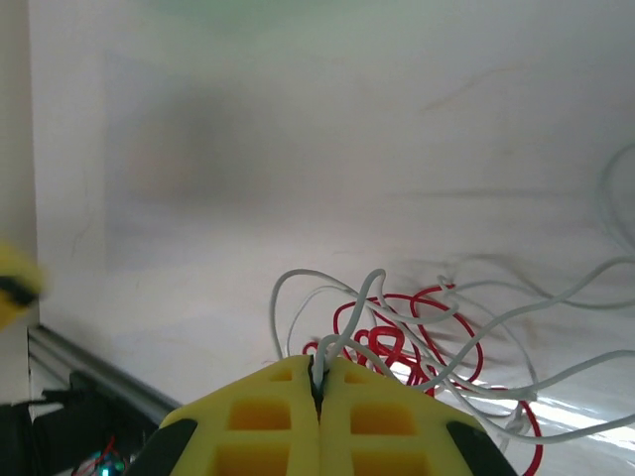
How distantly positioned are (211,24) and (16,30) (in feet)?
1.73

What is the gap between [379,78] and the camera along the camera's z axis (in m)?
0.20

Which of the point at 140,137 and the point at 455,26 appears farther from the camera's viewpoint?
the point at 140,137

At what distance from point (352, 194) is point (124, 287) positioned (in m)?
0.30

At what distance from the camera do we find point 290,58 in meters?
0.24

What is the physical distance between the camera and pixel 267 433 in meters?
0.06

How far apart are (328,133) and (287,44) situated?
68 mm

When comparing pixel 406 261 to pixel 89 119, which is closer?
pixel 406 261

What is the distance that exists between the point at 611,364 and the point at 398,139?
130mm

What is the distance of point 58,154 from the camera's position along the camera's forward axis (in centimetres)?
51.8

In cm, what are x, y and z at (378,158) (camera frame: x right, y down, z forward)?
(3.3, -4.2, 20.4)

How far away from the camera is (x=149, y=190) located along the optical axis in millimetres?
361

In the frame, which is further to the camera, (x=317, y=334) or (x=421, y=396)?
(x=317, y=334)

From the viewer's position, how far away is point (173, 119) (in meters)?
0.33

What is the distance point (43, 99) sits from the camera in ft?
1.80

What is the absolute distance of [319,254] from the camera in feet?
0.76

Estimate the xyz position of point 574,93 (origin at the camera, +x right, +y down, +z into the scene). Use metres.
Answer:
(0.099, -0.055, 0.148)
